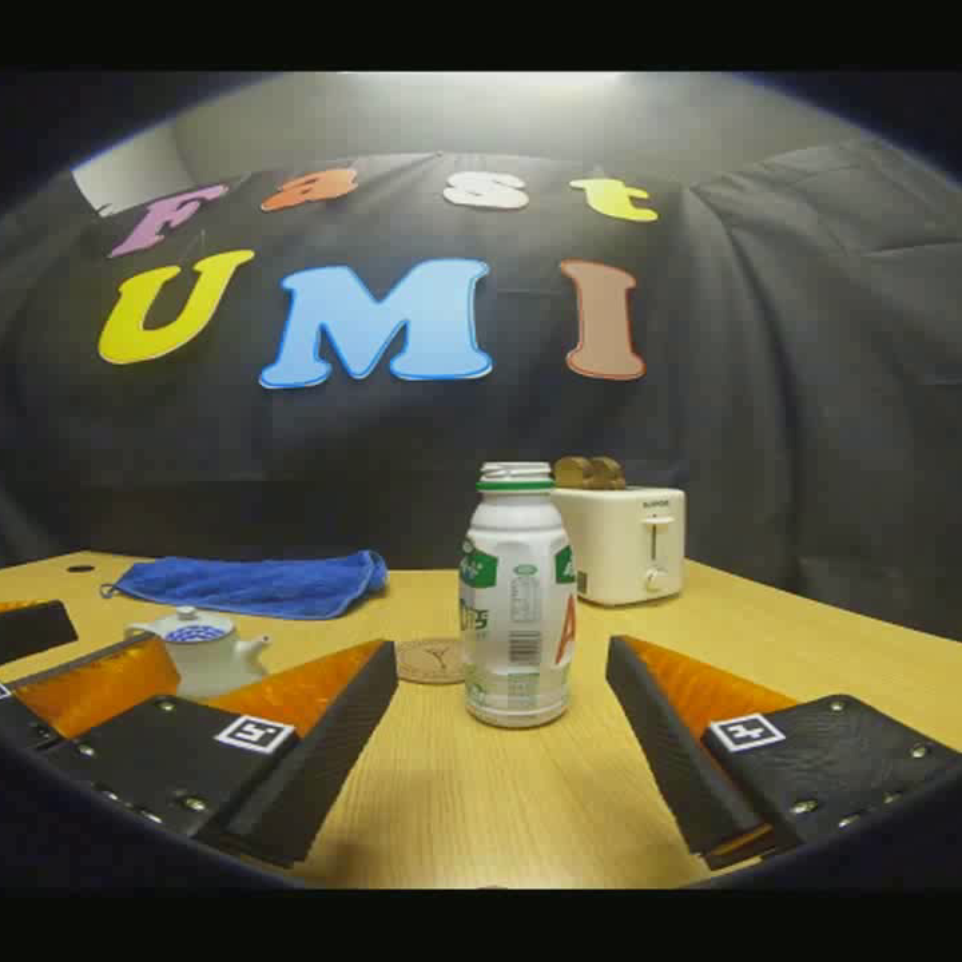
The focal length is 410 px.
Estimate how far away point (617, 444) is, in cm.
64.8
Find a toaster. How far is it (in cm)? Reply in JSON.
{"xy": [620, 523], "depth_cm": 44.1}
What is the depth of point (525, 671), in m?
0.222
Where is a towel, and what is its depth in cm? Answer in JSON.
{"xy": [277, 589], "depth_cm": 44.0}
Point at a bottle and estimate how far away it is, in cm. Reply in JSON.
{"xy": [520, 565], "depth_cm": 21.1}
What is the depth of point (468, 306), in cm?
57.3
